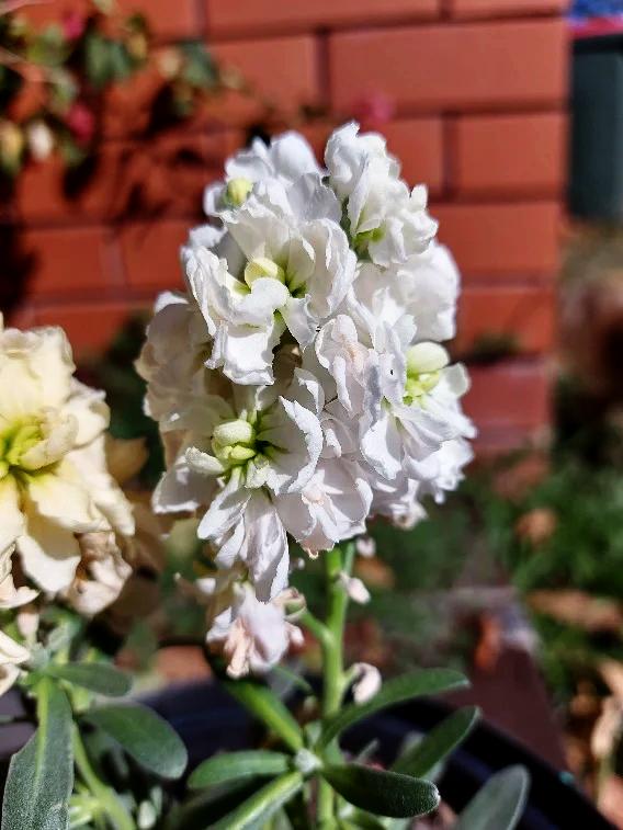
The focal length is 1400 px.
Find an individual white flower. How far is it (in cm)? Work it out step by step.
Pixel: (244, 482)
Edges: (252, 408), (259, 594)
Apparent size = √((259 − 252)² + (594 − 408)²) = 186 px
Real size ≈ 4.2 cm
Depth = focal length × real size ÷ apparent size = 1400 × 4.2 ÷ 186 = 31.6 cm
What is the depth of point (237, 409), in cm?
32.0
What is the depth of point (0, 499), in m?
0.32
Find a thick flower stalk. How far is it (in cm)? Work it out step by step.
Pixel: (304, 382)
Edges: (260, 671), (343, 127)
Apparent size = √((343 − 260)² + (671 − 127)²) = 550 px
Real size ≈ 12.5 cm
Depth = focal length × real size ÷ apparent size = 1400 × 12.5 ÷ 550 = 31.8 cm
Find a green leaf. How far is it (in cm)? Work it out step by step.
Pixel: (393, 697)
Edges: (320, 735), (456, 671)
Apparent size = √((456 − 320)² + (735 − 671)²) = 150 px
Real size ≈ 4.0 cm
Depth = focal length × real size ÷ apparent size = 1400 × 4.0 ÷ 150 = 37.3 cm
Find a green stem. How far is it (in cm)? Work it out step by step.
Pixel: (332, 656)
Edges: (324, 827), (339, 548)
Apparent size = √((339 − 324)² + (827 − 548)²) = 279 px
Real size ≈ 7.4 cm
Depth = focal length × real size ÷ apparent size = 1400 × 7.4 ÷ 279 = 37.1 cm
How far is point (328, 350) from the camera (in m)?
0.31
